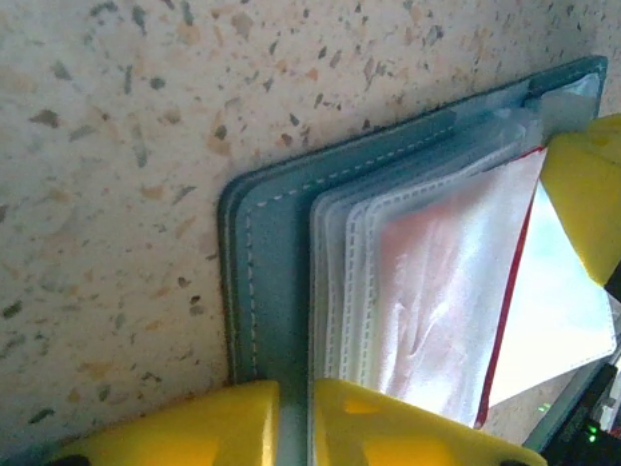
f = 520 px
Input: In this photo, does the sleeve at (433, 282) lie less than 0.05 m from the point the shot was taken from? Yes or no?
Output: no
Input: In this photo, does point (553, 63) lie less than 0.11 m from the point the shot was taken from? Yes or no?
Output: no
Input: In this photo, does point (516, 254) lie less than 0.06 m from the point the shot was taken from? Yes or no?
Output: no
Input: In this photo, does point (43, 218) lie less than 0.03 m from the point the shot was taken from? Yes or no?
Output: no
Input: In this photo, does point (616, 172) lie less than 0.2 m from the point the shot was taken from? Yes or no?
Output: yes
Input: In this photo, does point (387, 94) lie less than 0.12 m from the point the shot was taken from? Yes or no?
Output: yes
